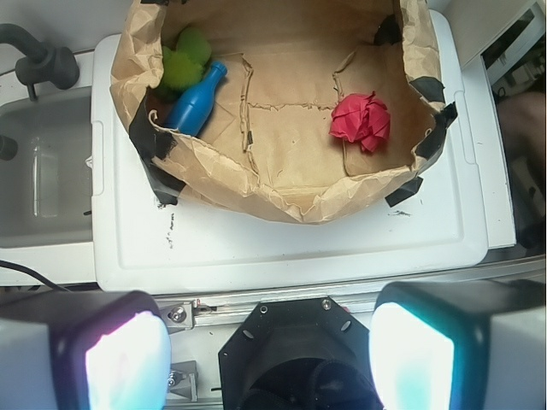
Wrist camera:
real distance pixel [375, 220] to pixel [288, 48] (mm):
210
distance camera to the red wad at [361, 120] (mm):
248
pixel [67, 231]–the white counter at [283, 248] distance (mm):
237
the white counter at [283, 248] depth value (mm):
287
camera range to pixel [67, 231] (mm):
300
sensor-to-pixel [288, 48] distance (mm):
306
